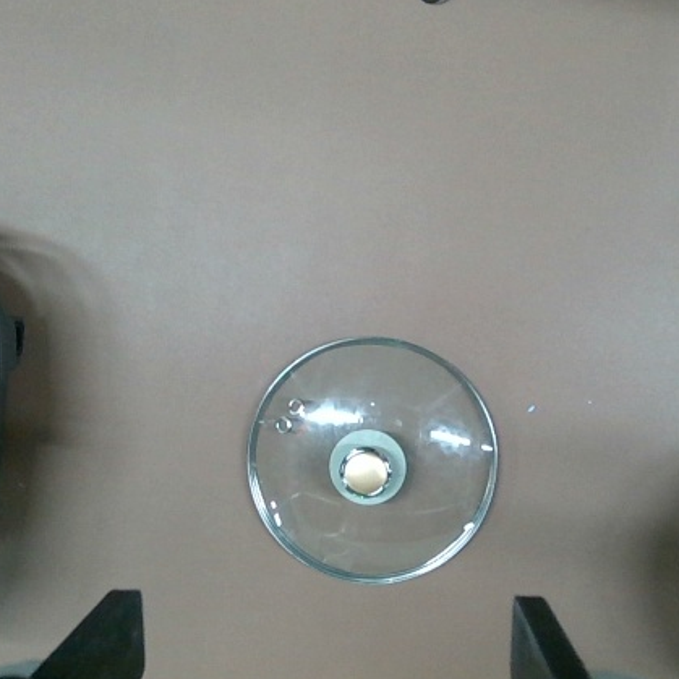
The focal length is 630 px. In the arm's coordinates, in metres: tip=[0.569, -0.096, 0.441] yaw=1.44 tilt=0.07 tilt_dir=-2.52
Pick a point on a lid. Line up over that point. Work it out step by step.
Lid: pixel (371, 443)
Going straight down, the gripper lands at: (379, 443)
Error right in the image: about -0.006 m
Error up in the image: about 0.001 m
Image right, in the arm's axes = (cos(yaw), sin(yaw)) = (cos(1.44), sin(1.44)) = (0.130, 0.991)
Image up, in the arm's axes = (-sin(yaw), cos(yaw)) = (-0.991, 0.130)
Move = error right * image right + error up * image up = -0.006 * (0.130, 0.991) + 0.001 * (-0.991, 0.130) = (-0.002, -0.006) m
New position = tip + move = (0.569, -0.096) + (-0.002, -0.006) = (0.567, -0.102) m
Distance to move = sqrt((-0.002)^2 + (-0.006)^2) = 0.006 m
Lined up already (within 0.02 m)? 0.006 < 0.02, so yes
